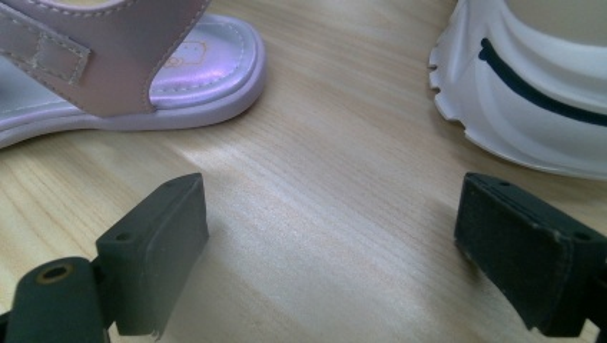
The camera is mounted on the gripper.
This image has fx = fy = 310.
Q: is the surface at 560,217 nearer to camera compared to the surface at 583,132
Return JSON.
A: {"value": true}
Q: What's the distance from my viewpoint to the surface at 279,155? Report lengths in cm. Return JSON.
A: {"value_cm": 11.8}
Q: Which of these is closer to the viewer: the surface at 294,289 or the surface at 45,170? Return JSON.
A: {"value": "surface at 294,289"}
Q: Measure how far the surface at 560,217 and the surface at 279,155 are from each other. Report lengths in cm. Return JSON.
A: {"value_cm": 8.4}
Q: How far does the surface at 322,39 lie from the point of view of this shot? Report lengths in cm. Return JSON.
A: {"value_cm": 14.8}
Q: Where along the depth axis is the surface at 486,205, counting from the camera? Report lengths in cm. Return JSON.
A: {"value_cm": 7.5}
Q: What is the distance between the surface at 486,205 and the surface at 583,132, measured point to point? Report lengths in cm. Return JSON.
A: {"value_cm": 4.1}
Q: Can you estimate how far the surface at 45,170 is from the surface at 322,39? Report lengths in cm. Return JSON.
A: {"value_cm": 12.8}
